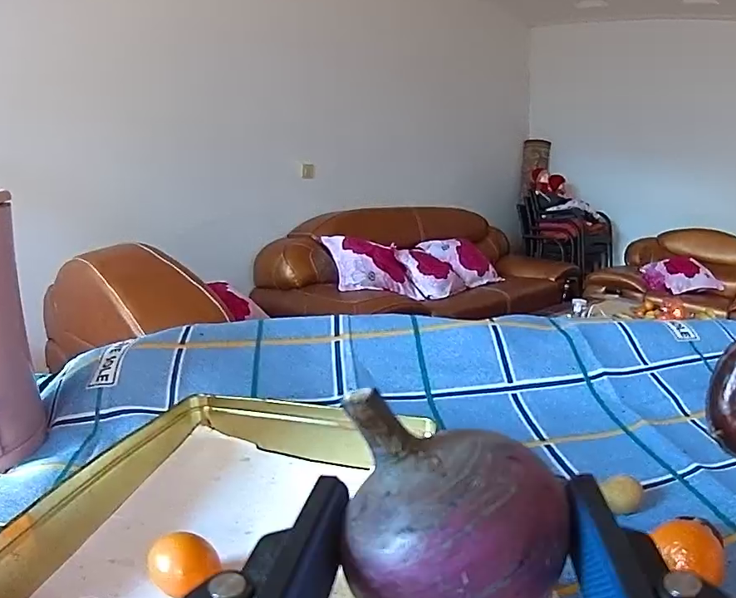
The spot at (x=58, y=123) sits 6.5 feet from the camera.
The spot at (x=304, y=99) appears at a camera distance of 9.5 feet.
The spot at (x=542, y=485) has a depth from the camera of 0.3 feet.
Straight-line distance, the spot at (x=542, y=485) to the spot at (x=131, y=40): 9.1 feet.
Between the spot at (x=111, y=412) and the spot at (x=341, y=286), the distance is 7.1 feet.
As the crow flies, the spot at (x=304, y=99) to the spot at (x=58, y=123) is 4.8 feet.
Measured from the camera, the spot at (x=131, y=40) is 7.0 feet away.
Of the spot at (x=316, y=97) and the spot at (x=341, y=286), the camera is farther from the spot at (x=316, y=97).
